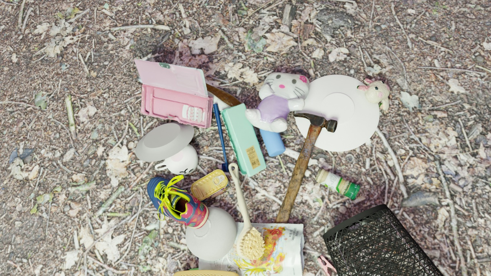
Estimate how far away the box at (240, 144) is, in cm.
91.9
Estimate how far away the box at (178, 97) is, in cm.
97.9
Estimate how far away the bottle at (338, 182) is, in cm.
90.3
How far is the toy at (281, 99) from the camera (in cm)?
94.6
